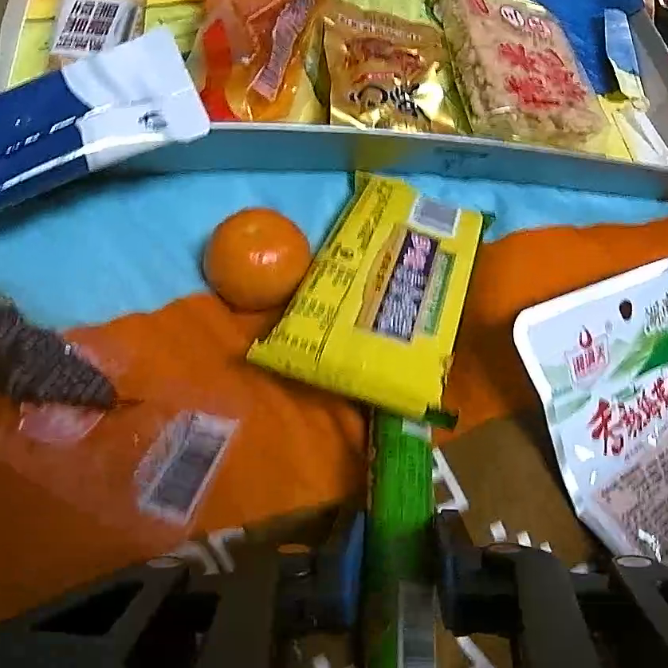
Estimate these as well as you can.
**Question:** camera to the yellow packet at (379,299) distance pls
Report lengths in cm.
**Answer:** The depth is 17.7 cm.

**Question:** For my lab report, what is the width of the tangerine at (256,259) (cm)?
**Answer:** 3.2 cm, roughly.

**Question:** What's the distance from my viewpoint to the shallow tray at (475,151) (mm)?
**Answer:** 220 mm or so.

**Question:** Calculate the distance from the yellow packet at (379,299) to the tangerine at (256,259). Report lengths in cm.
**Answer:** 4.0 cm

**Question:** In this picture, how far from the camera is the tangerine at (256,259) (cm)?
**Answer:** 17.3 cm, roughly.

